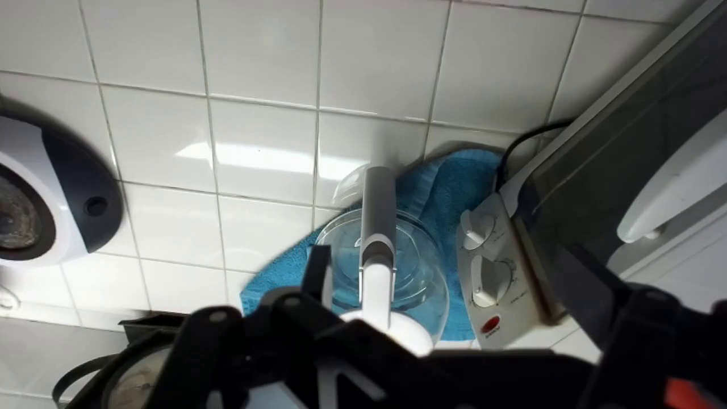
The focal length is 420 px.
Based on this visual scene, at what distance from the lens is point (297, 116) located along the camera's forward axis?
1.387ft

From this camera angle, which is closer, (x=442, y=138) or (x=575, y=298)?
(x=575, y=298)

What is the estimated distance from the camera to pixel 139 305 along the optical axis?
586 mm

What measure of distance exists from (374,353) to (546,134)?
38.1cm

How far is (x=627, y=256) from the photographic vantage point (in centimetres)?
24.8

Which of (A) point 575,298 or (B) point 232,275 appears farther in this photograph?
(B) point 232,275

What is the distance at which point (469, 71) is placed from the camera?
1.265 feet

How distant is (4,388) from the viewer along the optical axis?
564 millimetres

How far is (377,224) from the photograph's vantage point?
33.2 centimetres

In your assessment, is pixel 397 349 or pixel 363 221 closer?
pixel 397 349

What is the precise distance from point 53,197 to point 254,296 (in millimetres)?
241

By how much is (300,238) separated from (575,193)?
30.3 centimetres

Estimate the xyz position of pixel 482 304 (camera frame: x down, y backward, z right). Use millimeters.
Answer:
(76, -325, 91)

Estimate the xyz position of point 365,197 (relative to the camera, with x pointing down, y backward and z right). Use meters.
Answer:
(-0.009, -0.360, -0.001)

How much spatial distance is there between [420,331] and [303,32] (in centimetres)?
28.6

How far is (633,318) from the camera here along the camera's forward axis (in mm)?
98

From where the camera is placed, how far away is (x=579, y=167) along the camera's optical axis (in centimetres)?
34.0

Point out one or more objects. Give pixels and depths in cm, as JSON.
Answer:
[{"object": "toaster oven", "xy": [602, 153], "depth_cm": 33.0}, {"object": "carafe", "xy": [408, 258], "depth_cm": 44.8}]
